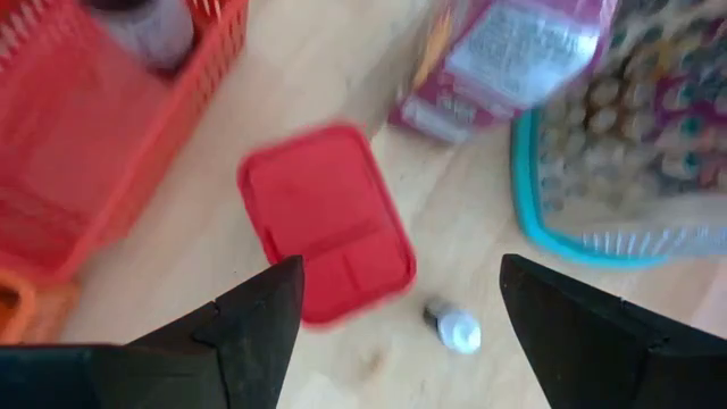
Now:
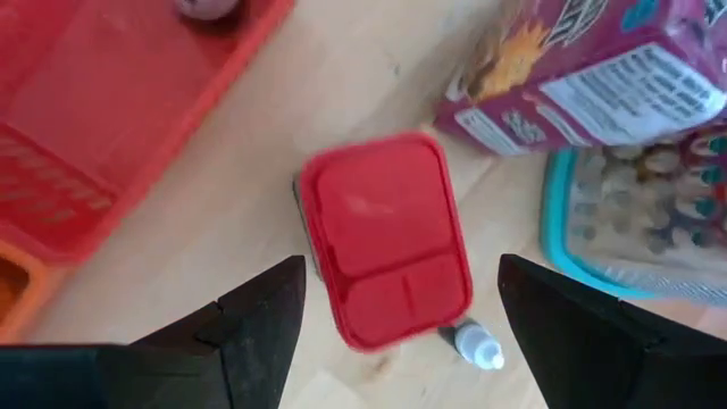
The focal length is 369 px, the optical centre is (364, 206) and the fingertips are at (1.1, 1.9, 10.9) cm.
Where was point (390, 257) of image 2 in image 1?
[324, 232]
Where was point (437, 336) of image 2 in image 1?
[421, 325]
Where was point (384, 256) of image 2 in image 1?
[320, 234]
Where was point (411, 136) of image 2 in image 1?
[334, 128]
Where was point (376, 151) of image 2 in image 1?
[300, 144]
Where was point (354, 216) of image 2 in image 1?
[287, 200]
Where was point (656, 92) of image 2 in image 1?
[528, 48]
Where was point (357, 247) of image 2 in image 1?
[293, 227]
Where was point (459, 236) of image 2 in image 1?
[394, 209]
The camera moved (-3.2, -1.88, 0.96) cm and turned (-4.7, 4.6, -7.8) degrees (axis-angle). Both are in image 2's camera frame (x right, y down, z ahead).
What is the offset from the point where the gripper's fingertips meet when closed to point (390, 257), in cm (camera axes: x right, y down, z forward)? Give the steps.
Match in image 1: (324, 232)
Lens distortion: small
Without the rotation = (324, 232) rotated by (4.7, -4.6, 7.8) degrees = (293, 194)
Shift in x = 293 − 390 = -97 px
Pixels from centre = 293 − 364 = -71 px
Depth = (focal length × move right − pixels from centre × move ahead) ÷ shift = (369 × (-3.2) − (-71) × 0.96) ÷ (-97) = (-1180.8 − (-68.16)) ÷ (-97) = -1112.64 ÷ (-97) = 11.5 cm
Right of the camera = (x − centre x) × depth ÷ focal length = (390 − 364) × 11.5 ÷ 369 = 0.8 cm
Down from the camera = (y − centre y) × depth ÷ focal length = (257 − 206) × 11.5 ÷ 369 = 1.6 cm
Offset = (right, down, depth) − fingertips = (0.8, 1.6, 11.5) − (1.1, 1.9, 10.9) = (-0.3, -0.3, 0.6) cm
Between the fingers? maybe
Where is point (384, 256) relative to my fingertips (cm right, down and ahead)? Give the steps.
Match in image 1: (320, 234)
Lens distortion: small
Without the rotation = (320, 234) rotated by (4.7, -4.6, 7.8) degrees = (288, 196)
Shift in x = 288 − 384 = -96 px
Pixels from centre = 288 − 364 = -76 px
Depth = (focal length × move right − pixels from centre × move ahead) ÷ shift = (369 × (-3.2) − (-76) × 0.96) ÷ (-96) = (-1180.8 − (-72.96)) ÷ (-96) = -1107.84 ÷ (-96) = 11.5 cm
Right of the camera = (x − centre x) × depth ÷ focal length = (384 − 364) × 11.5 ÷ 369 = 0.6 cm
Down from the camera = (y − centre y) × depth ÷ focal length = (256 − 206) × 11.5 ÷ 369 = 1.6 cm
Offset = (right, down, depth) − fingertips = (0.6, 1.6, 11.5) − (1.1, 1.9, 10.9) = (-0.5, -0.3, 0.6) cm
Between the fingers? maybe
